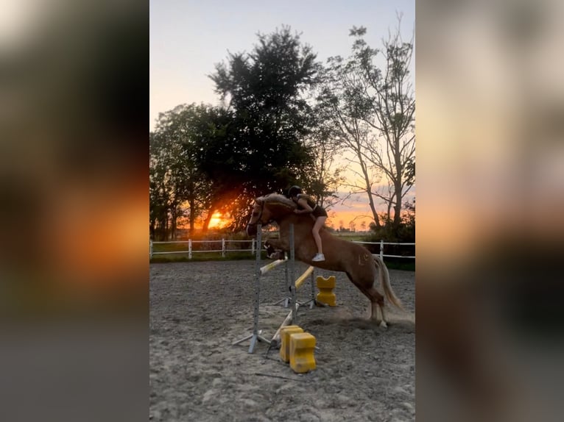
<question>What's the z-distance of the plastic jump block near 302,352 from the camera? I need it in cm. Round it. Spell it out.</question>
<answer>Four hundred fifty-seven centimetres</answer>
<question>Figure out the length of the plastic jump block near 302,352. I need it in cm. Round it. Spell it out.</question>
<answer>Forty-six centimetres</answer>
